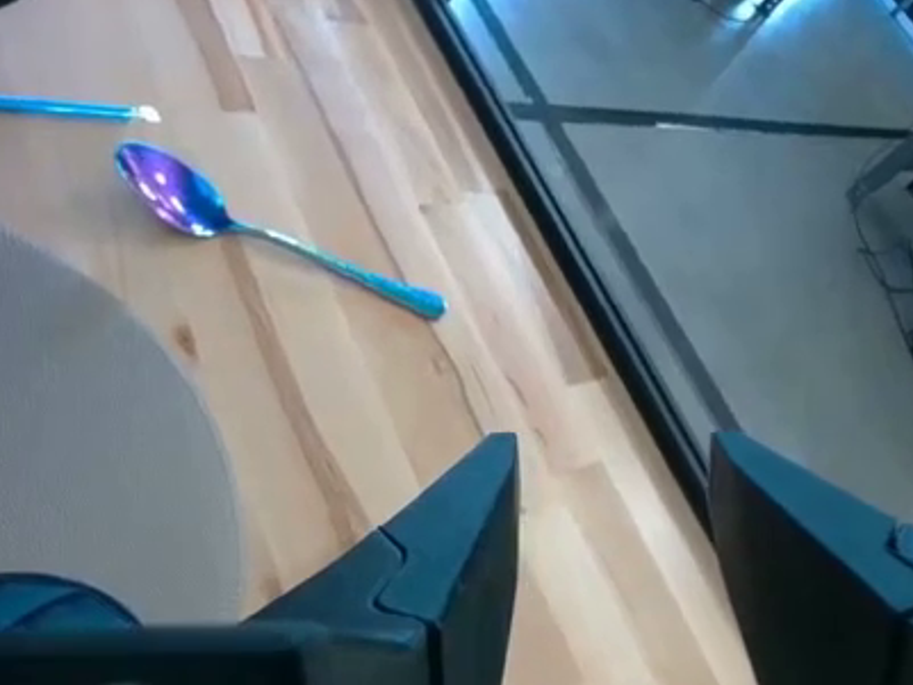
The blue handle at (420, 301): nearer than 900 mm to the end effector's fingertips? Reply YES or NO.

YES

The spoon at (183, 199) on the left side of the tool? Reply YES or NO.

YES

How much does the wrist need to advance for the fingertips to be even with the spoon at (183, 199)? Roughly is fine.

0.32 m

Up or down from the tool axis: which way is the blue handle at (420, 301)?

down

